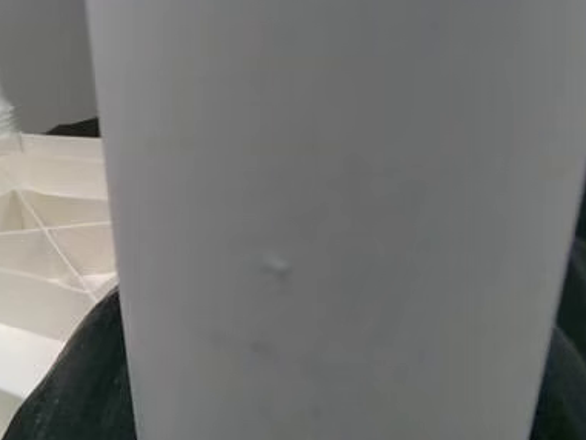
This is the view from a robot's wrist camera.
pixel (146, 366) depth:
5.5 cm
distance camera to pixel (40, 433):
5.7 cm
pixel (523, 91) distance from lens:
5.0 cm
